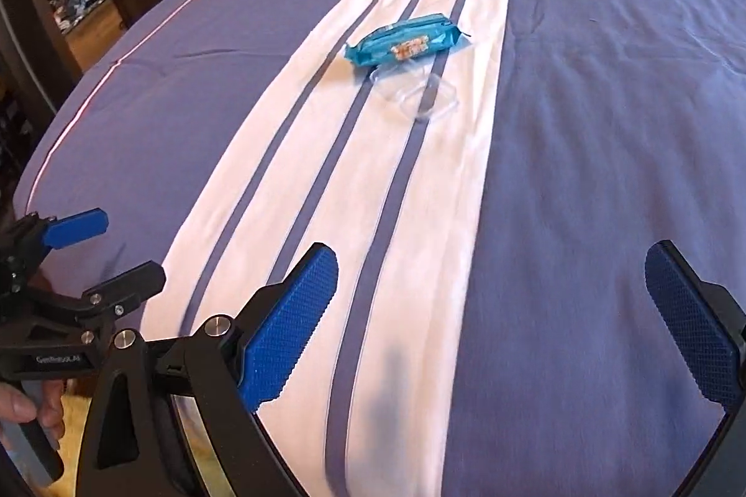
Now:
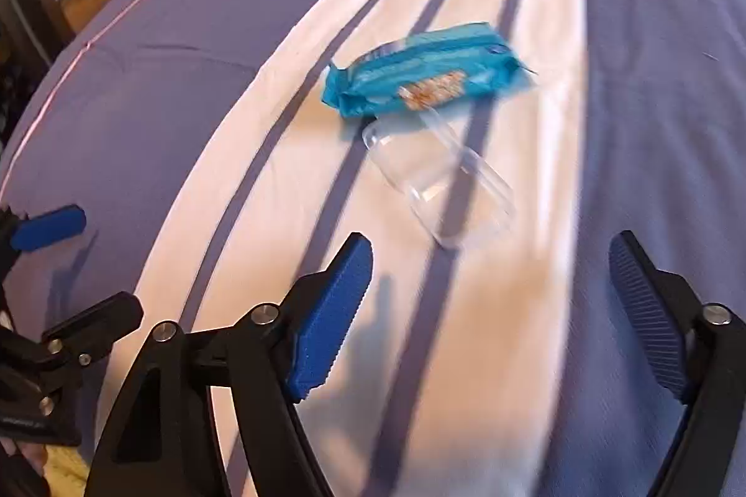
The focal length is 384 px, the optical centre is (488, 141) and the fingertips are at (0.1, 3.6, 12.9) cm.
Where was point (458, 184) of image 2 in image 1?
[426, 93]
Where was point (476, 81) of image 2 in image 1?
[435, 41]
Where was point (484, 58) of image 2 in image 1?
[439, 27]
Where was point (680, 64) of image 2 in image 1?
[568, 26]
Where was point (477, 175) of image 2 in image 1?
[437, 88]
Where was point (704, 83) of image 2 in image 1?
[584, 34]
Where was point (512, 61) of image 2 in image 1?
[455, 28]
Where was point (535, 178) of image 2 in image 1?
[471, 85]
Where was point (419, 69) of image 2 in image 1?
[402, 36]
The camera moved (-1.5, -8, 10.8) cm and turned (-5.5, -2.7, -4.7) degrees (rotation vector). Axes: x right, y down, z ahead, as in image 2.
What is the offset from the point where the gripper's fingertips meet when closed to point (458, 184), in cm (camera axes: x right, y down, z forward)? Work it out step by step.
Match in image 1: (426, 93)
Lens distortion: small
With the camera's turn undone = (426, 93) rotated by (5.5, 2.7, 4.7) degrees = (449, 51)
Parallax in y = 51 - 184 = -133 px
Pixels from centre = 51 - 141 = -90 px
Depth = (focal length × move down - pixels from centre × move ahead) / parallax = (384 × (-8) - (-90) × 10.8) / (-133) = (-3072 - (-972)) / (-133) = -2100 / (-133) = 15.8 cm
Right of the camera = (x - centre x) × depth / focal length = (458 - 488) × 15.8 / 384 = -1.2 cm
Down from the camera = (y - centre y) × depth / focal length = (184 - 141) × 15.8 / 384 = 1.8 cm
Offset = (right, down, depth) - fingertips = (-1.2, 1.8, 15.8) - (0.1, 3.6, 12.9) = (-1.3, -1.8, 2.9) cm
Between the fingers? no
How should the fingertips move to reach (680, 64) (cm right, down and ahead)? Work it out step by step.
Match in image 1: (568, 26)
Lens distortion: too large to triangulate
Estimated depth ≈ 19.7 cm
Right of the camera ≈ 11.0 cm
Down from the camera ≈ -4.4 cm
Offset = (right, down, depth) - fingertips = (11.0, -4.4, 19.7) - (0.1, 3.6, 12.9) = (10.9, -8.0, 6.8) cm
Between the fingers? no
